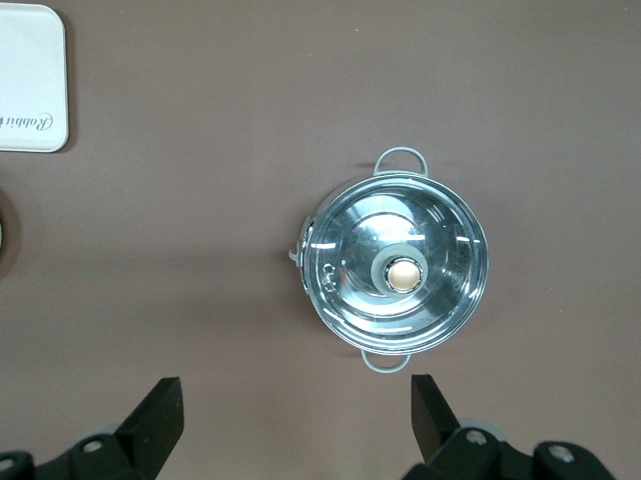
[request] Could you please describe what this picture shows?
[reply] The picture looks down on a lidded metal pot with two loop handles on a plain brownish-grey surface, with part of a white rounded item at the upper left and black gripper fingers along the bottom edge.
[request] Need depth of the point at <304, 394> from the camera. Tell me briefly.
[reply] The depth is 671 millimetres.
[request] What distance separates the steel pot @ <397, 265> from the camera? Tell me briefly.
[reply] It's roughly 462 millimetres from the lens.
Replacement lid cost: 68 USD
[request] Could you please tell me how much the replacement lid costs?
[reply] 68 USD
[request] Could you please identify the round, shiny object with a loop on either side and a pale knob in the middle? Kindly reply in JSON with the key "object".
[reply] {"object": "metal pot with a glass lid"}
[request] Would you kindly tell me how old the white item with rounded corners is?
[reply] I'm sorry, but I can't tell its age from the photo.
